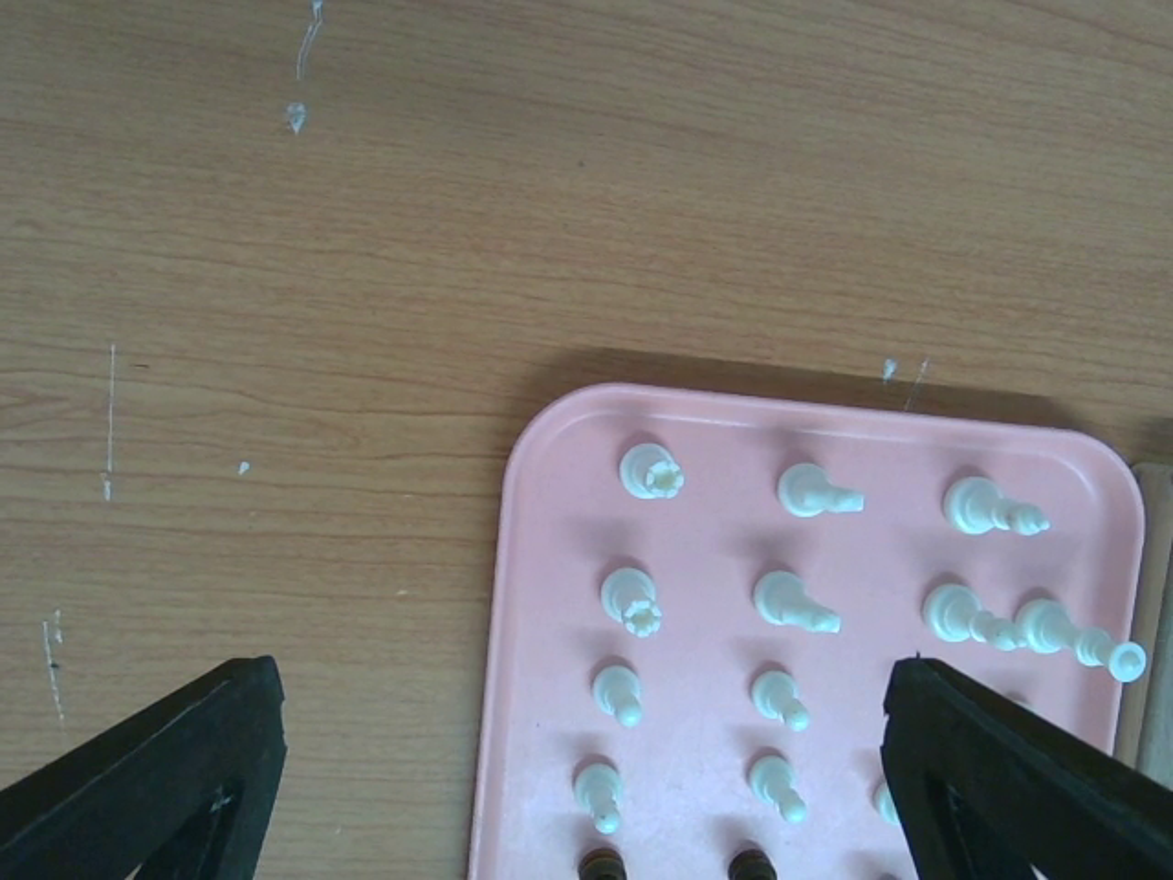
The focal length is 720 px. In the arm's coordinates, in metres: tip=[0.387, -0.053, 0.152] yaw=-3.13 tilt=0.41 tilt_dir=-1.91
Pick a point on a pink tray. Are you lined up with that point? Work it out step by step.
Pink tray: at (572, 527)
Spot straight below the gripper: (522, 529)
Gap right in the image ≈ 0.016 m
Gap up in the image ≈ 0.001 m
Image right, in the arm's axes = (cos(yaw), sin(yaw)) = (cos(-3.13), sin(-3.13)) = (-1.000, -0.012)
Image up, in the arm's axes = (-sin(yaw), cos(yaw)) = (0.012, -1.000)
Move = gap right × image right + gap up × image up = 0.016 × (-1.000, -0.012) + 0.001 × (0.012, -1.000) = (-0.016, -0.001) m
Goal = tip + move = (0.387, -0.053) + (-0.016, -0.001) = (0.371, -0.054) m
Length of the move = √((-0.016)² + (-0.001)²) = 0.016 m
Lined up (within 0.02 m)? 0.016 < 0.02, so yes
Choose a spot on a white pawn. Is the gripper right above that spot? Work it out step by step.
White pawn: at (979, 508)
Spot straight below the gripper: (522, 529)
Gap right in the image ≈ 0.155 m
Gap up in the image ≈ 0.004 m
Image right, in the arm's axes = (cos(yaw), sin(yaw)) = (cos(-3.13), sin(-3.13)) = (-1.000, -0.012)
Image up, in the arm's axes = (-sin(yaw), cos(yaw)) = (0.012, -1.000)
Move = gap right × image right + gap up × image up = 0.155 × (-1.000, -0.012) + 0.004 × (0.012, -1.000) = (-0.155, -0.006) m
Goal = tip + move = (0.387, -0.053) + (-0.155, -0.006) = (0.232, -0.059) m
Length of the move = √((-0.155)² + (-0.006)²) = 0.155 m
Lined up (within 0.02 m)? 0.155 ≥ 0.02, so no
